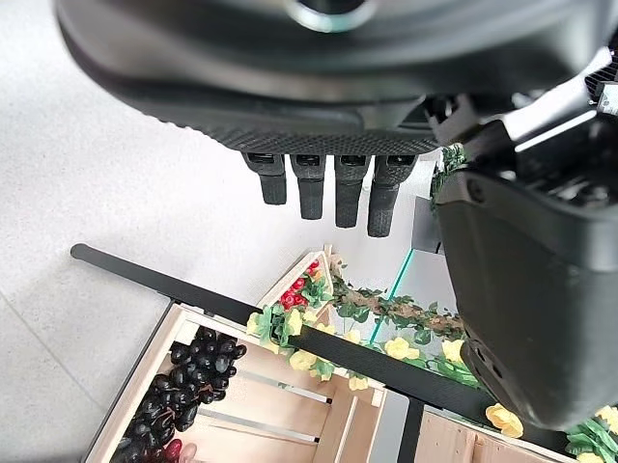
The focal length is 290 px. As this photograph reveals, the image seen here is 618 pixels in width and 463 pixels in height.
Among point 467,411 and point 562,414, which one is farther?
point 467,411

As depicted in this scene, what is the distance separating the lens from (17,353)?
1.696ft

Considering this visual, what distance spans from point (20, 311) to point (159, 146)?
1.365 feet

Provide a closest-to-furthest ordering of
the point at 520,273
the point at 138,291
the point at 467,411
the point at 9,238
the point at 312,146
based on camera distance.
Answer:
1. the point at 520,273
2. the point at 312,146
3. the point at 467,411
4. the point at 9,238
5. the point at 138,291

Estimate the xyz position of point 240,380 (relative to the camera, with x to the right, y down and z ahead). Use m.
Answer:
(-0.135, 0.227, 0.479)

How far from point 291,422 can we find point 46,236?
55.6cm

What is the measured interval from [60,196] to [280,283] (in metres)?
0.653

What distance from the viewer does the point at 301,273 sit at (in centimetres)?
105.2

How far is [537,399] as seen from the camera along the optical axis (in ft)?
0.213

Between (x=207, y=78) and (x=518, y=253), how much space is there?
0.212 feet

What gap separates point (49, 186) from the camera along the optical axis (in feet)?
1.705

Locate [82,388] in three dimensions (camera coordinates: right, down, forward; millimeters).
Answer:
(-516, 314, 623)

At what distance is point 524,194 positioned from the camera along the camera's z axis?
5.0 cm

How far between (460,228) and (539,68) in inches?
1.28

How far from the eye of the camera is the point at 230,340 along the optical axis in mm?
404

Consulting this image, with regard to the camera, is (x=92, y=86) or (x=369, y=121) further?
(x=92, y=86)

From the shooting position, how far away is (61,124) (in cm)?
51.6

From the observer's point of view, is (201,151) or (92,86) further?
(201,151)

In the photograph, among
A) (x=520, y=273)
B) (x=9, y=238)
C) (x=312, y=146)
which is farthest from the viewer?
(x=9, y=238)

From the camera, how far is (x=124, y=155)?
24.39 inches

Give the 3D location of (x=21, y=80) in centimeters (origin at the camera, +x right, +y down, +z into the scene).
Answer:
(-48.4, -26.0, 45.8)

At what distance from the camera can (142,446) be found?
1.207 feet

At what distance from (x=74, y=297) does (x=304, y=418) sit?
0.512 meters
